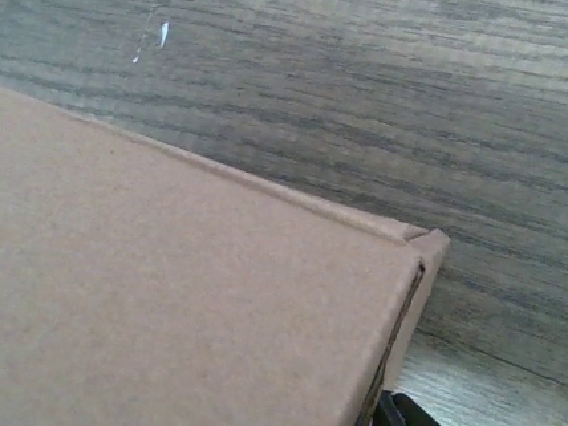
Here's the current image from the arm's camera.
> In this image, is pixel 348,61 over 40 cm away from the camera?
No
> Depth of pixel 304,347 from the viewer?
6.9 cm
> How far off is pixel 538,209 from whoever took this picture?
17.5 cm
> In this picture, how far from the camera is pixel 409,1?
20.0 cm
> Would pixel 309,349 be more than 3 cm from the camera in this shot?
Yes
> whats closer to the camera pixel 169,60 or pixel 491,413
Pixel 491,413
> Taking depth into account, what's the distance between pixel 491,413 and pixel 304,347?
13.0 cm
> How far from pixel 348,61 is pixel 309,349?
15.7 cm
